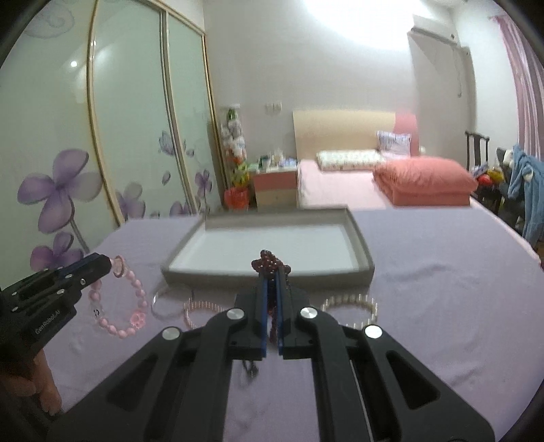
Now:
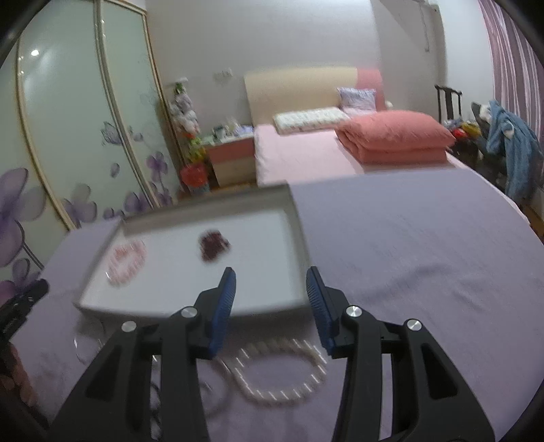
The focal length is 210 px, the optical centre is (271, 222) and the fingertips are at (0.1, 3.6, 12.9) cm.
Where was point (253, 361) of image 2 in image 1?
[330, 308]
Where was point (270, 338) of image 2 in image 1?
[343, 294]
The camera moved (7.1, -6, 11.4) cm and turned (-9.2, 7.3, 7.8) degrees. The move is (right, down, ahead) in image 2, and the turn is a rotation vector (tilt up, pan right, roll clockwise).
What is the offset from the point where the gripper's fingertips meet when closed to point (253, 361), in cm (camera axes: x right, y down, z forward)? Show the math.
Match in image 1: (330, 308)
Lens distortion: too large to triangulate
Depth ≈ 15.1 cm
Right of the camera ≈ -1.5 cm
Down from the camera ≈ 12.0 cm
Offset = (right, down, depth) − fingertips = (-1.5, 12.0, 15.1) − (0.1, 3.6, 12.9) = (-1.6, 8.4, 2.2) cm
Between the fingers? no
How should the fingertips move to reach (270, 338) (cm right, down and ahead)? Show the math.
Match in image 1: (343, 294)
Lens distortion: large, but it has little effect on this depth
Without the rotation = (343, 294) rotated by (9.2, -7.3, -7.8) degrees = (318, 248)
Shift in y = 248 − 338 = -90 px
Pixels from centre = 248 − 222 = 26 px
Depth = (focal length × move down − pixels from centre × move ahead) ÷ shift = (210 × (-6) − 26 × 11.4) ÷ (-90) = (-1260 − 296.4) ÷ (-90) = -1556.4 ÷ (-90) = 17.3 cm
Right of the camera ≈ -0.1 cm
Down from the camera ≈ 10.8 cm
Offset = (right, down, depth) − fingertips = (-0.1, 10.8, 17.3) − (0.1, 3.6, 12.9) = (-0.2, 7.2, 4.4) cm
Between the fingers? no
